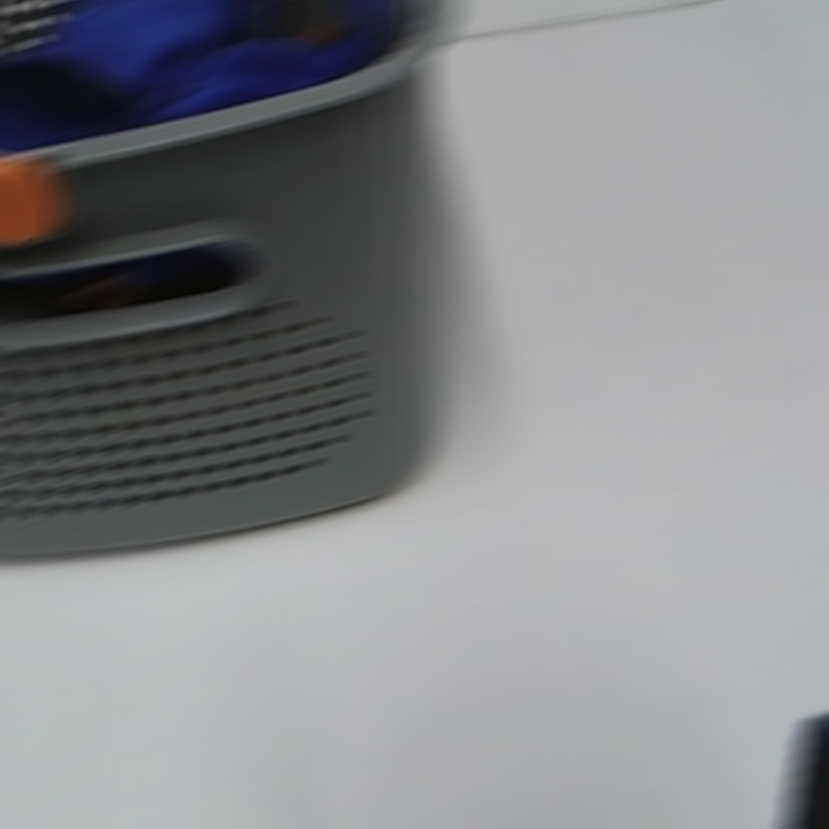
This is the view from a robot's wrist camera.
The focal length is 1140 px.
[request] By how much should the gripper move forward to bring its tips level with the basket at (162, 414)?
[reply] 28.2 cm
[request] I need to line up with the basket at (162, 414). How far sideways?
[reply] 5.8 cm to the left
